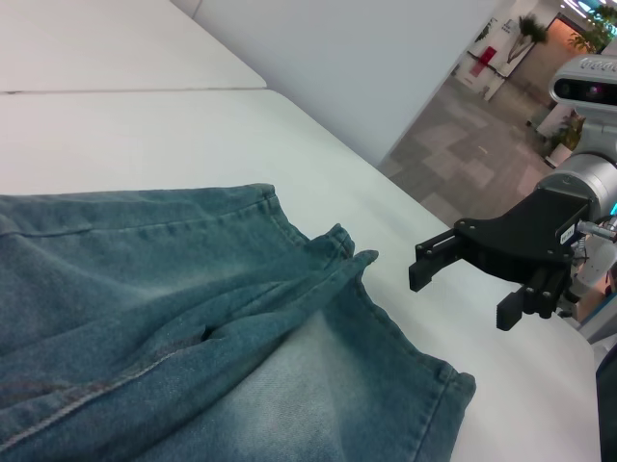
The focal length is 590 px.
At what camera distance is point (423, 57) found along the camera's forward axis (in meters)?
0.820

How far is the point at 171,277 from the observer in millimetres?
402

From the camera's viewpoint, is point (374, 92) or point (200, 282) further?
point (374, 92)

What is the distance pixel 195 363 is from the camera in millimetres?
305

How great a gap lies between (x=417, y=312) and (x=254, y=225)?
18.5 centimetres

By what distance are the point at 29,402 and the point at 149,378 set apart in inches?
2.15

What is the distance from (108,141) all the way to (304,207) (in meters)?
0.210

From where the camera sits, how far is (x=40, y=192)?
40.4cm

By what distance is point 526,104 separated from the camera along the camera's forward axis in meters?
6.307

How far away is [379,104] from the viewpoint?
86.4 centimetres

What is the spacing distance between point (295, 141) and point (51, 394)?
552 millimetres

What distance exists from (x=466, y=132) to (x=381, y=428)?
5194 millimetres

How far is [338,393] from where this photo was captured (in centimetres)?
39.9

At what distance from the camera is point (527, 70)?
20.413 ft

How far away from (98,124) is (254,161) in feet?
0.577

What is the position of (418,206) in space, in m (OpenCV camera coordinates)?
(0.165, -0.039, 0.826)

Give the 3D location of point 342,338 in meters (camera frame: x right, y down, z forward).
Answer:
(0.031, 0.079, 0.444)

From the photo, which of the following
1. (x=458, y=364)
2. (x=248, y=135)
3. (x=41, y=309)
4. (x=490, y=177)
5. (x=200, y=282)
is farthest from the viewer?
(x=490, y=177)

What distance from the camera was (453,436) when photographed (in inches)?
17.27

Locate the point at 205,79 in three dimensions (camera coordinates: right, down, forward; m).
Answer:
(-0.123, -0.200, 0.761)

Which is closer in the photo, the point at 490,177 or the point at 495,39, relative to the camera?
the point at 490,177

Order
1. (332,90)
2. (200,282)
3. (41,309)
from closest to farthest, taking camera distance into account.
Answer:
(41,309)
(200,282)
(332,90)

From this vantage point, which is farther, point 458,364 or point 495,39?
point 495,39
